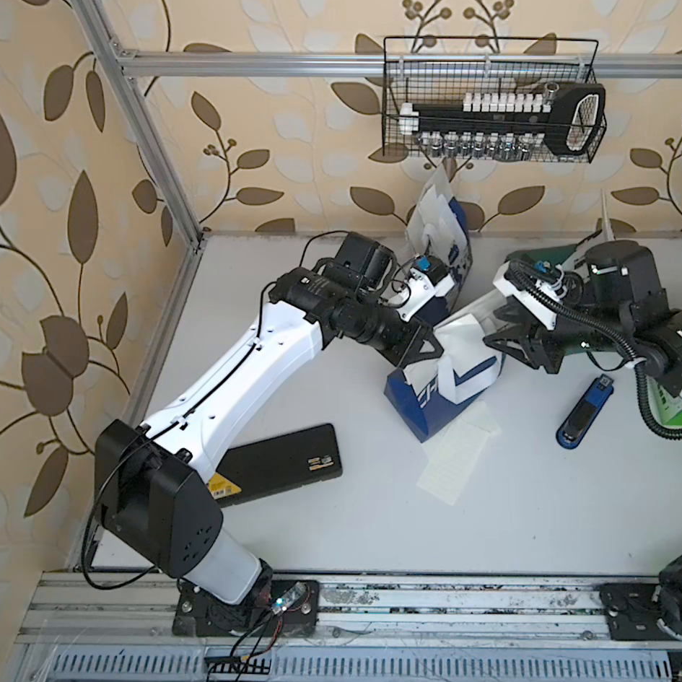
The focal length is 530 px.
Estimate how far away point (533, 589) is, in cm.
78.3
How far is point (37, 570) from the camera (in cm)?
78.6
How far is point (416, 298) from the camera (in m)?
0.697
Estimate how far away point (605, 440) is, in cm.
92.5
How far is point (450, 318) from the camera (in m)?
0.749
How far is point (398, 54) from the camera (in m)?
0.936
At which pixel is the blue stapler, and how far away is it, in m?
(579, 421), 0.939 m
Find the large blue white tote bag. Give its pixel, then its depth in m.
(437, 216), 1.008 m
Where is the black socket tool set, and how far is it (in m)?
(562, 117), 0.853 m
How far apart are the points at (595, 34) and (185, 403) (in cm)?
86.1
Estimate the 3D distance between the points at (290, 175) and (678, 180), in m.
0.831
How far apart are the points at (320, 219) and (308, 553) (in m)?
0.697
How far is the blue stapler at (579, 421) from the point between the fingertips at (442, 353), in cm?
33.8
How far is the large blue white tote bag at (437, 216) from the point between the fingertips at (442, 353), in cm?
33.6
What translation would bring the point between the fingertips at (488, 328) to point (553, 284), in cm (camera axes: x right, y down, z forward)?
5.9, -5.8, -11.0
